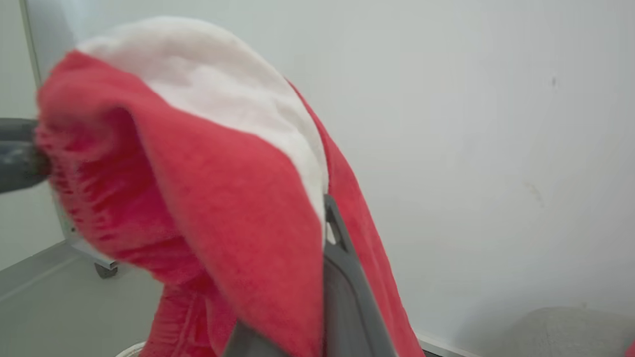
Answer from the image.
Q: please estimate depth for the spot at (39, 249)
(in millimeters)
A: 765 mm.
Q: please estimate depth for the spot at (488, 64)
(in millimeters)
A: 448 mm.
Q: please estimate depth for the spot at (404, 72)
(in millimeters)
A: 502 mm.
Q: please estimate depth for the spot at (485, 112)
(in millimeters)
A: 469 mm.
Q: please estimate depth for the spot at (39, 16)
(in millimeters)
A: 835 mm.
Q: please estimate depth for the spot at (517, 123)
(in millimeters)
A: 455 mm.
